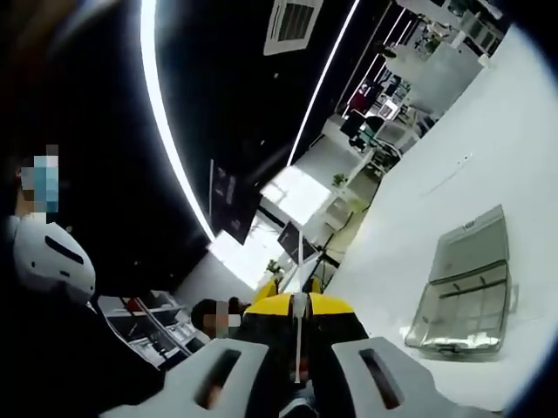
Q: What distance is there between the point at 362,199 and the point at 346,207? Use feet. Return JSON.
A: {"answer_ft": 2.9}
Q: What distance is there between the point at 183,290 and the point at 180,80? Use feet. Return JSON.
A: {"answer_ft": 15.5}
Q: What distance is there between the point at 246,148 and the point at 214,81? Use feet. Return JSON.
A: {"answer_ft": 5.9}
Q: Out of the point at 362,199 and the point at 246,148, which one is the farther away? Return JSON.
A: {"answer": "point at 362,199"}
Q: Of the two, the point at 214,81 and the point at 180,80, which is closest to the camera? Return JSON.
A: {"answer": "point at 180,80"}
